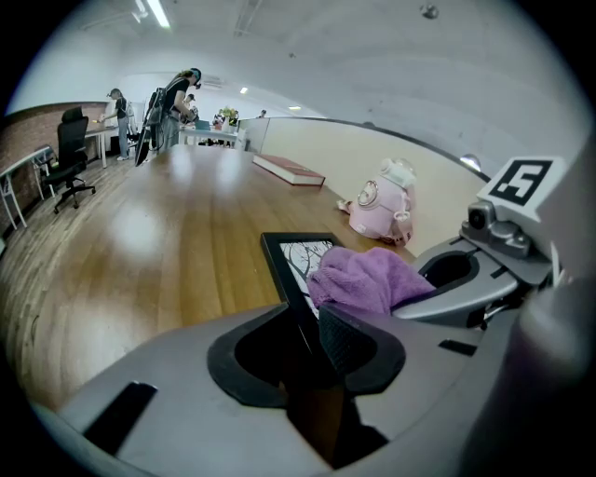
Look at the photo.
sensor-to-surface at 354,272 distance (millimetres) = 101
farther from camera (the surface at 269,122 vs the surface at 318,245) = surface at 269,122
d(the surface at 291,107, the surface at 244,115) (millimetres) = 1573
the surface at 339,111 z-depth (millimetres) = 3745
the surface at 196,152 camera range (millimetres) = 418
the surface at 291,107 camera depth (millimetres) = 3759
